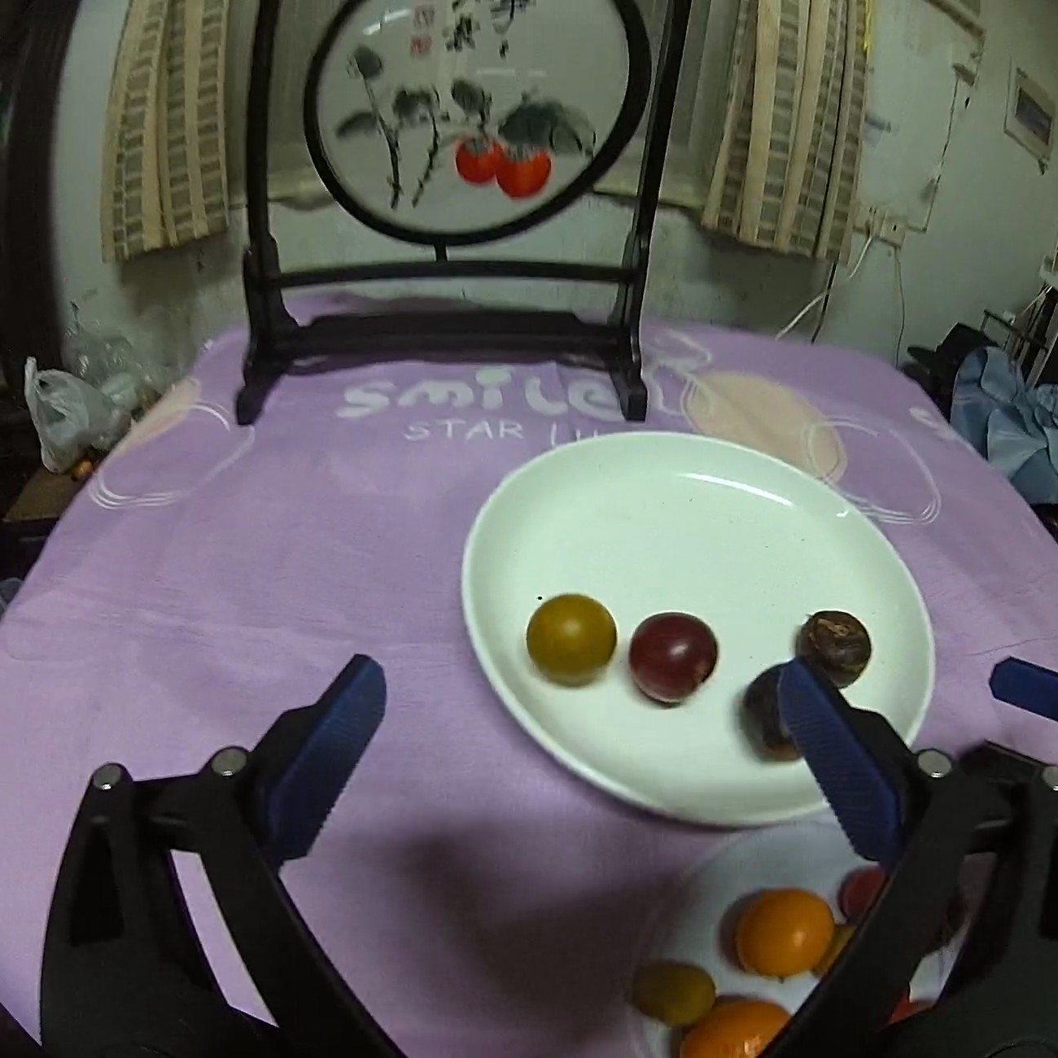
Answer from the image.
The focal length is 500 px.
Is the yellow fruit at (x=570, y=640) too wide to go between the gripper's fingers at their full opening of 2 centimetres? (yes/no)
yes
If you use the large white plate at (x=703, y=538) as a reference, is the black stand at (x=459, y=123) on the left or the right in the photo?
left
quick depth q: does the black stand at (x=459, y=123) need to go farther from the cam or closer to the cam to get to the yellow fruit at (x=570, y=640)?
closer
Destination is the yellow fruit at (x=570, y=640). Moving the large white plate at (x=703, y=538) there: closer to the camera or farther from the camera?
closer
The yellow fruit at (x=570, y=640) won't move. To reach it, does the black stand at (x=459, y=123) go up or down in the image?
down
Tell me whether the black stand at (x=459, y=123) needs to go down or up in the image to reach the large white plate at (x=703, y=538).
down
